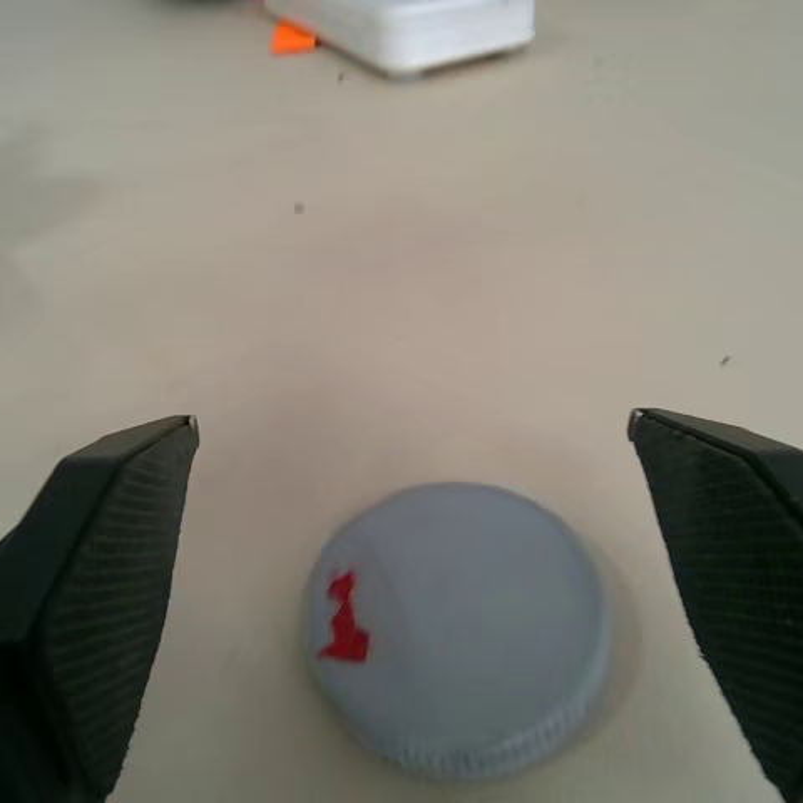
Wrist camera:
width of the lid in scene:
53 mm
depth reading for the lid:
113 mm
